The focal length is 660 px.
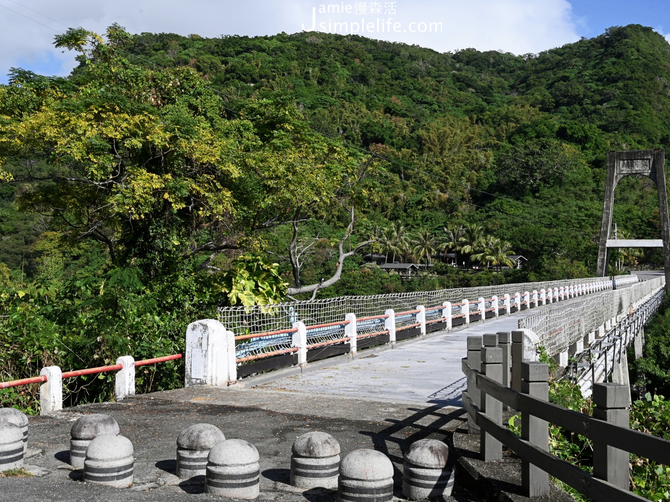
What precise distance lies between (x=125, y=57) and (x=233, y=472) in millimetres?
18010

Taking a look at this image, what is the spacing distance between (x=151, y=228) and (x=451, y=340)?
28.1 ft

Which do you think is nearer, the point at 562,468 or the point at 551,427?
the point at 562,468

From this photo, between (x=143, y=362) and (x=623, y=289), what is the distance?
2201cm

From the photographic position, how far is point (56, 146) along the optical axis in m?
15.8

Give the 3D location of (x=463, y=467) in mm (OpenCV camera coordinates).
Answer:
(1030, 1733, 5237)

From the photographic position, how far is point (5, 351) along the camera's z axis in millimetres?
10426

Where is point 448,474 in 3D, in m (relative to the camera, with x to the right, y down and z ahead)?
(0.85, 1.67, 4.90)

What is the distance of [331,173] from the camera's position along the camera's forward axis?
2220 cm

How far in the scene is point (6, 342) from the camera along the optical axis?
1055cm

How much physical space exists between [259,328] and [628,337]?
43.3 feet

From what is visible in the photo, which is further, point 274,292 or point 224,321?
point 274,292

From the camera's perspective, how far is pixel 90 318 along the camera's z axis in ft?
37.2

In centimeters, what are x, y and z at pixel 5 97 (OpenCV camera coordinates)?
(-823, -383, 1674)

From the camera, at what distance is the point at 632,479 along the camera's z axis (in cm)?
623

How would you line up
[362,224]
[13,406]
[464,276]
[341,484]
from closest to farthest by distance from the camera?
[341,484]
[13,406]
[362,224]
[464,276]

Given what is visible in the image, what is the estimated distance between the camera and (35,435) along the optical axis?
22.4 ft

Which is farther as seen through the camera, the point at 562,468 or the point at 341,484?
the point at 341,484

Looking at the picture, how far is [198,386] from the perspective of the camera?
10086 millimetres

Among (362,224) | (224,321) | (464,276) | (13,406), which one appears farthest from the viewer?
(464,276)

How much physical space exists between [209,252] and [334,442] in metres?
21.1

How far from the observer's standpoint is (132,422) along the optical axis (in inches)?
295

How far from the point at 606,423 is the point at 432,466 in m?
1.74
